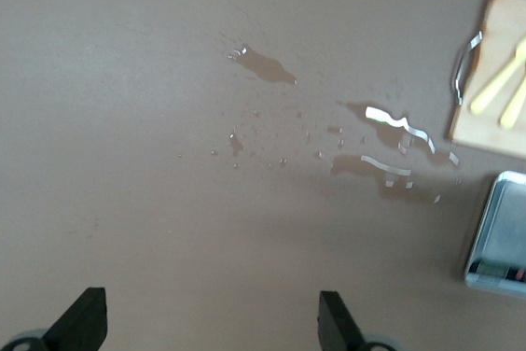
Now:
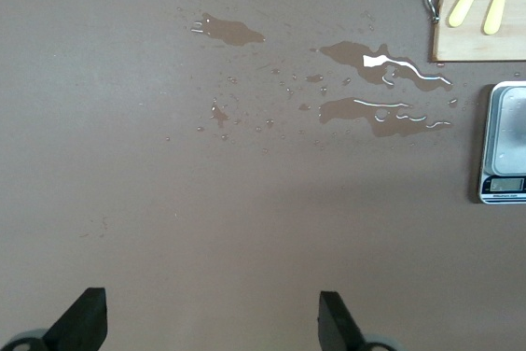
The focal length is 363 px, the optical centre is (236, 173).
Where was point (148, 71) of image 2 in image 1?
[177, 85]
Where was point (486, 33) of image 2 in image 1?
[502, 125]
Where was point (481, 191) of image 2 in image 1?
[467, 272]
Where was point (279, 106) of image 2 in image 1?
[295, 149]
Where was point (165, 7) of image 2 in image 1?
[208, 28]
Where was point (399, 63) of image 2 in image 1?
[416, 133]
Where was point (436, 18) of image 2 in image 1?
[460, 100]
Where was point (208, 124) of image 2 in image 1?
[223, 150]
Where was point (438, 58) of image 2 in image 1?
[454, 138]
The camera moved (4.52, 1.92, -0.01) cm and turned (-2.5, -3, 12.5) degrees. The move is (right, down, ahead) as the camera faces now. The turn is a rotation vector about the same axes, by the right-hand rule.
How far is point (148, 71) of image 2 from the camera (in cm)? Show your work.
Same point in image 1: (177, 85)
Lens distortion: small
Corrected for the turn = (177, 85) rotated by (2.5, 3, -12.5) degrees = (176, 82)
Parallax in x = 176 − 148 = 28 px
Pixels from centre = 176 − 236 = -60 px
Depth = (focal length × move right − pixels from centre × move ahead) ÷ parallax = (363 × 4.52 − (-60) × (-0.01)) ÷ 28 = (1640.76 − 0.6) ÷ 28 = 1640.16 ÷ 28 = 58.6 cm
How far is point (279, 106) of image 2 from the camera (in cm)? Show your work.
Same point in image 1: (295, 149)
Lens distortion: small
Corrected for the turn = (295, 149) rotated by (2.5, 3, -12.5) degrees = (306, 118)
Parallax in x = 306 − 279 = 27 px
Pixels from centre = 306 − 236 = 70 px
Depth = (focal length × move right − pixels from centre × move ahead) ÷ parallax = (363 × 4.52 − 70 × (-0.01)) ÷ 27 = (1640.76 − (-0.7)) ÷ 27 = 1641.46 ÷ 27 = 60.8 cm
